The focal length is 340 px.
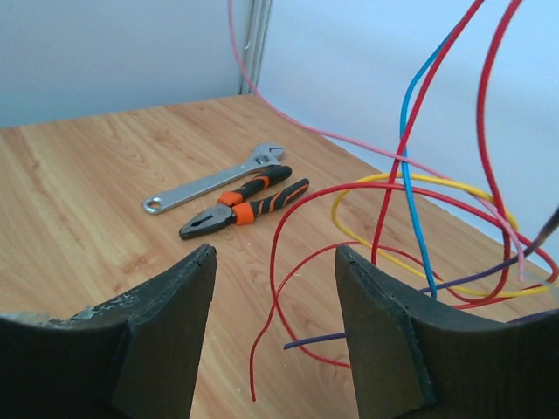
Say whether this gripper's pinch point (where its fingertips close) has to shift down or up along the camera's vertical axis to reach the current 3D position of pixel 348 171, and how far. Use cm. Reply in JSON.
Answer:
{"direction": "up", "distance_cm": 7.9}

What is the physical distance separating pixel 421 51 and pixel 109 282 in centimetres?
51.9

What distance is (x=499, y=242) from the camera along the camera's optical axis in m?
0.50

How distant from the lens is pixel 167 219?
387 millimetres

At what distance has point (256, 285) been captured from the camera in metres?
0.34

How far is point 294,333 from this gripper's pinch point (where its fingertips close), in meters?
0.18

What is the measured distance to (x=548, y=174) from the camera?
442 millimetres

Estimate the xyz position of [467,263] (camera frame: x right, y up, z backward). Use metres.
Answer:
(0.244, -0.072, -0.432)

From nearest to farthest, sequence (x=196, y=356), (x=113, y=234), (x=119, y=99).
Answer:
(x=196, y=356)
(x=113, y=234)
(x=119, y=99)

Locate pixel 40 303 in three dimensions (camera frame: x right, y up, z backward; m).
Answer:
(-0.196, -0.079, -0.278)

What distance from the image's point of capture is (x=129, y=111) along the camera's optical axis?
1.902 ft

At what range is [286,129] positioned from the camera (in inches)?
25.29

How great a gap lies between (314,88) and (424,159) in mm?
254

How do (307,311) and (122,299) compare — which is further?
(307,311)

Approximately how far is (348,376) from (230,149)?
14.70 inches

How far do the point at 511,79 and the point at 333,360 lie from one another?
42.3cm

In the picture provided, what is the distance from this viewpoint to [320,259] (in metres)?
0.38

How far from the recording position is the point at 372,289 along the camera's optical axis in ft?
0.31

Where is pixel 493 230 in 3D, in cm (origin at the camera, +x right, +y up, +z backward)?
(32.7, -3.4, -50.8)

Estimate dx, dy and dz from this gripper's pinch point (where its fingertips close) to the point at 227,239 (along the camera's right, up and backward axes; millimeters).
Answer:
(-49, -17, -232)

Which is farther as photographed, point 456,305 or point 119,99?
point 119,99

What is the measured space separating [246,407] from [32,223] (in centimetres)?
27.8

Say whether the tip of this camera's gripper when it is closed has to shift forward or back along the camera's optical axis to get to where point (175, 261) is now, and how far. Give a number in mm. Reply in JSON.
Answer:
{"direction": "forward", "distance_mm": 192}

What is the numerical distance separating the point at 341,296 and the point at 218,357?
0.18 m

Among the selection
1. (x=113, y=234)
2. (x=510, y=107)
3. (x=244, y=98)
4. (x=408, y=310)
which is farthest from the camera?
(x=244, y=98)

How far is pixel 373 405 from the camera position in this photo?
0.09 m

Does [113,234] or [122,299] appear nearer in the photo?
[122,299]
